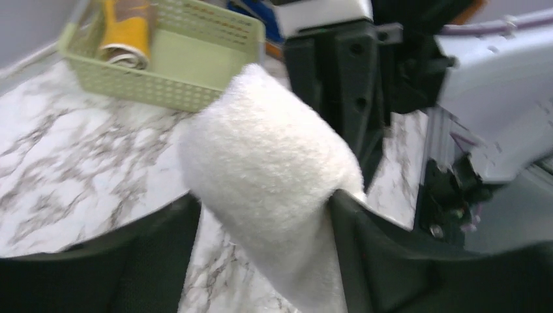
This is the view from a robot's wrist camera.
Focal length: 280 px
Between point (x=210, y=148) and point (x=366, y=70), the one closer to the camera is point (x=210, y=148).
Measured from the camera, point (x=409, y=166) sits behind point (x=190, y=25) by 3.5 inches.
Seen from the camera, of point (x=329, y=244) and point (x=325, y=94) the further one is point (x=325, y=94).
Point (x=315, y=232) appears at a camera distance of 5.0 inches.
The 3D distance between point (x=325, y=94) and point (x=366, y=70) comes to 1.3 inches.
